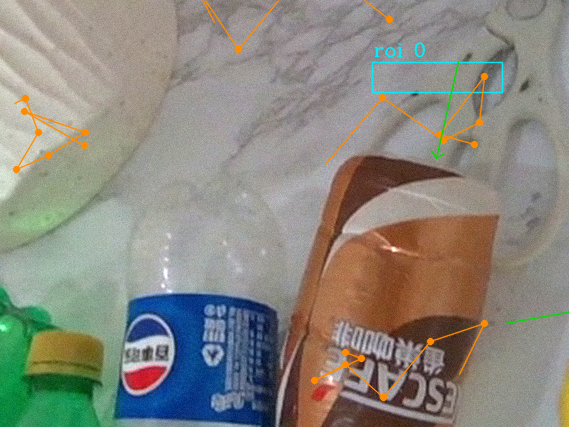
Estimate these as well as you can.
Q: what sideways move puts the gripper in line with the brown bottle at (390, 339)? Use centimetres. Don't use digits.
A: right by five centimetres
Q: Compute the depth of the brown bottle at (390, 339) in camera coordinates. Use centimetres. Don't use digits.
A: nineteen centimetres
